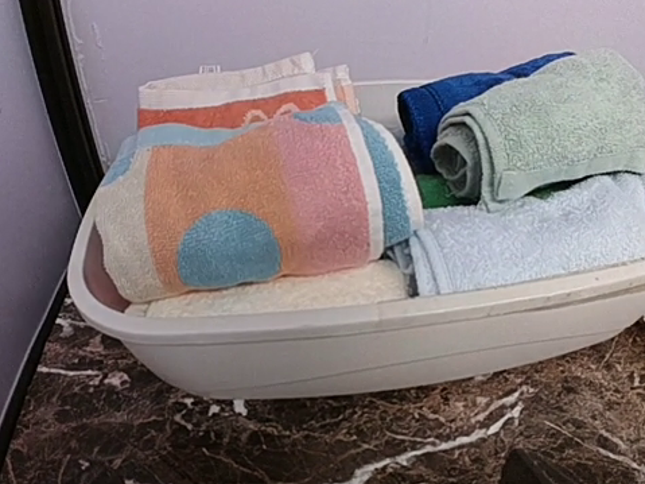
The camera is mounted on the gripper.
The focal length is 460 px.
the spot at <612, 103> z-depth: 8.3 inches
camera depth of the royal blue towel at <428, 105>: 11.2 inches
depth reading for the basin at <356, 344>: 7.0 inches
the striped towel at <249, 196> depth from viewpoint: 7.3 inches
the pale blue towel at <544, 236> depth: 7.9 inches
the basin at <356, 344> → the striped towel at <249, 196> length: 2.9 inches
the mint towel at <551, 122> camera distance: 8.1 inches
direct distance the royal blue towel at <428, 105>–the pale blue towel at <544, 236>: 4.9 inches
